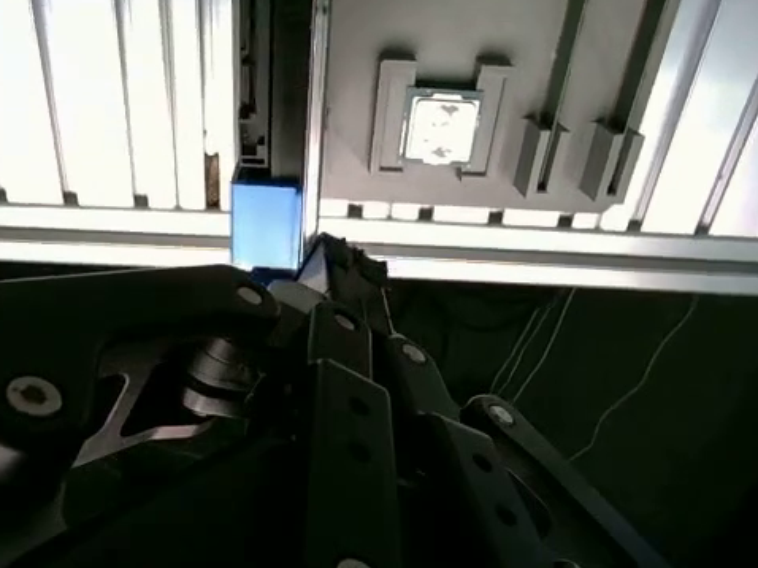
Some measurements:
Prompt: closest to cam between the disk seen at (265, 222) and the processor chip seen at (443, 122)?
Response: It's the disk.

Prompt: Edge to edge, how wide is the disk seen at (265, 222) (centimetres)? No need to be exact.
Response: Looks like 2 centimetres.

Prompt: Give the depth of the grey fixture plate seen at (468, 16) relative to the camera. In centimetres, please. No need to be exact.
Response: Somewhere near 29 centimetres.

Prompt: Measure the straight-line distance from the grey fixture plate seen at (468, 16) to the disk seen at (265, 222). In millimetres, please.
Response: About 179 millimetres apart.

